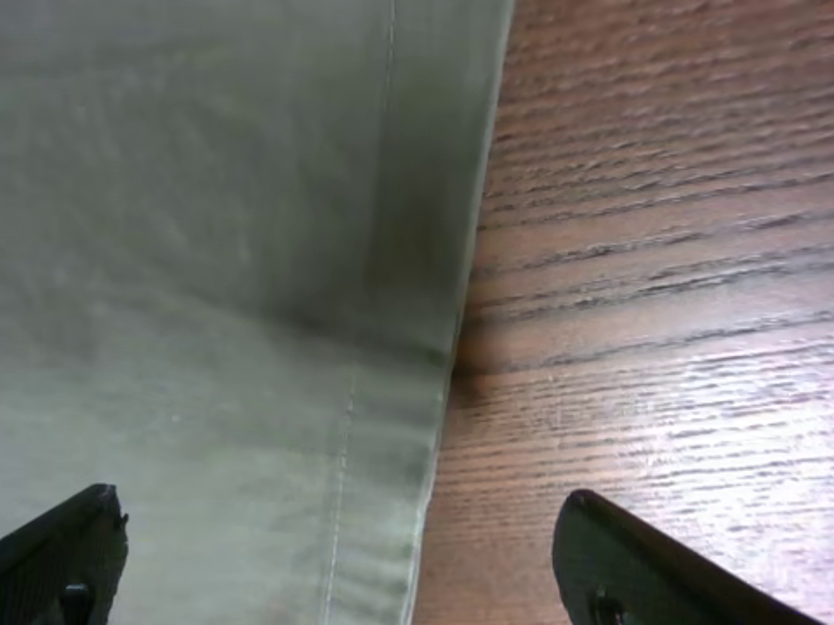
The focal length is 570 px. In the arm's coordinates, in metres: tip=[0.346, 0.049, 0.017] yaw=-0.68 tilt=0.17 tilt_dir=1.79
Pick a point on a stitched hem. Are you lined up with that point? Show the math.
Stitched hem: at (362, 348)
Where the gripper would land: (357, 425)
Gap right in the image ≈ 0.001 m
Gap up in the image ≈ 0.018 m
Image right, in the arm's axes = (cos(yaw), sin(yaw)) = (cos(-0.68), sin(-0.68)) = (0.778, -0.629)
Image up, in the arm's axes = (-sin(yaw), cos(yaw)) = (0.629, 0.778)
Move = gap right × image right + gap up × image up = 0.001 × (0.778, -0.629) + 0.018 × (0.629, 0.778) = (0.012, 0.013) m
Goal = tip + move = (0.346, 0.049) + (0.012, 0.013) = (0.358, 0.062) m
Distance to move = √(0.012² + 0.013²) = 0.018 m
Lined up (within 0.02 m)? 0.018 < 0.02, so yes
